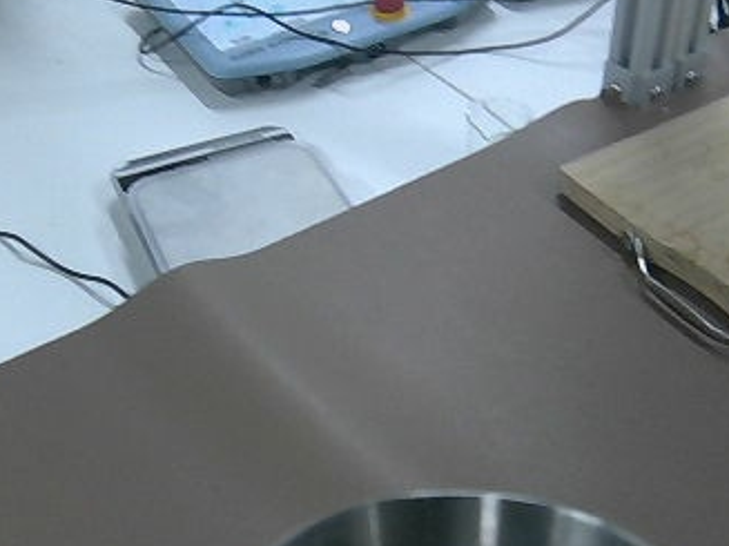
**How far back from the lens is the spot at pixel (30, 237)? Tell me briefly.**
Roughly 31 inches from the viewpoint.

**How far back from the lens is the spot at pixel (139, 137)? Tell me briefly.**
Roughly 34 inches from the viewpoint.

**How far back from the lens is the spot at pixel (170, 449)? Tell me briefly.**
Roughly 19 inches from the viewpoint.

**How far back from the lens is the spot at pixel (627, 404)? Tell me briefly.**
Roughly 19 inches from the viewpoint.

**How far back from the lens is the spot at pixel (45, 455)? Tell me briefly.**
Roughly 19 inches from the viewpoint.

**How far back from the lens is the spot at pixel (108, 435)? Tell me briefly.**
Roughly 19 inches from the viewpoint.

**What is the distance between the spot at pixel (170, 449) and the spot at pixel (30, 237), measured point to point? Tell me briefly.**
About 14 inches, straight-line.

